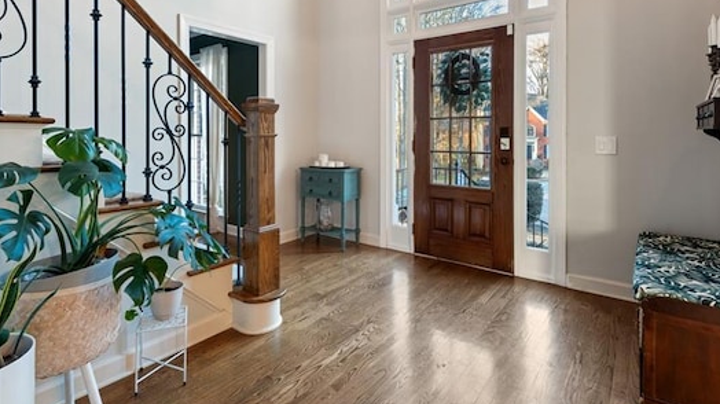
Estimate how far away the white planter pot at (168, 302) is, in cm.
194.8
